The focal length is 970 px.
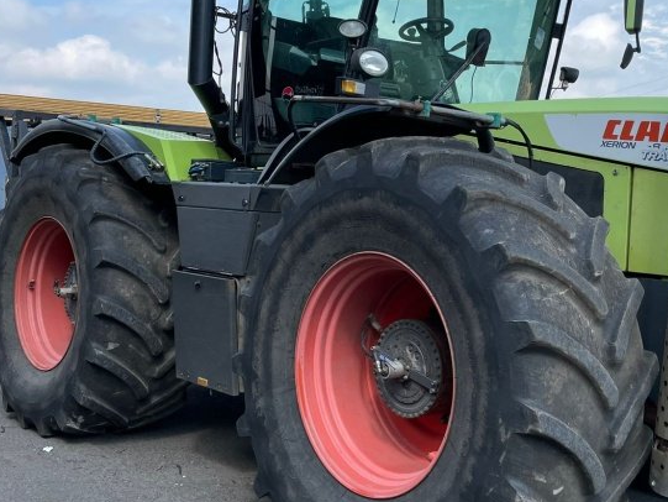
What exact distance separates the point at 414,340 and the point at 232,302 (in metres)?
1.00

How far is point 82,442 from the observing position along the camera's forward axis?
5242 millimetres

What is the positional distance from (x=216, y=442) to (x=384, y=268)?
2151mm

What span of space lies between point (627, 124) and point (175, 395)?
105 inches

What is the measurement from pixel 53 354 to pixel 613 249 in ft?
11.2

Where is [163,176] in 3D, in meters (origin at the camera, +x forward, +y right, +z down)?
(4.88, -0.83, -0.37)

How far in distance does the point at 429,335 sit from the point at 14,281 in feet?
10.5

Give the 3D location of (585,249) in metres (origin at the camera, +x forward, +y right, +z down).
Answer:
(2.86, 0.76, 0.00)

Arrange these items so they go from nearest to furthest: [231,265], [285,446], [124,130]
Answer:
1. [285,446]
2. [231,265]
3. [124,130]

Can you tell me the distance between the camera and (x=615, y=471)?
9.25 feet

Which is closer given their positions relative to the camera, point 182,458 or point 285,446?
point 285,446

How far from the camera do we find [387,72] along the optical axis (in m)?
4.24

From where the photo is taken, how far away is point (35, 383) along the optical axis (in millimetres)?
5407

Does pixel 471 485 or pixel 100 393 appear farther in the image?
pixel 100 393

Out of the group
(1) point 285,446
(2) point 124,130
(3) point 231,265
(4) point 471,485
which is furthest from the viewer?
(2) point 124,130

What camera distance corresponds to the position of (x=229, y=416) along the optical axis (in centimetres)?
586

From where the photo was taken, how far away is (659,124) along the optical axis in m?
3.41

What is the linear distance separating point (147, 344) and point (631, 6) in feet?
9.51

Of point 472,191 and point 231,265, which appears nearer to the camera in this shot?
point 472,191

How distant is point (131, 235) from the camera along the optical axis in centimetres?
489

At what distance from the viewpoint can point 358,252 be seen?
11.1 feet

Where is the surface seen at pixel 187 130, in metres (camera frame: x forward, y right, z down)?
(6.29, -0.92, -0.77)

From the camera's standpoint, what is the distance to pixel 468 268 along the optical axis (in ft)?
9.49
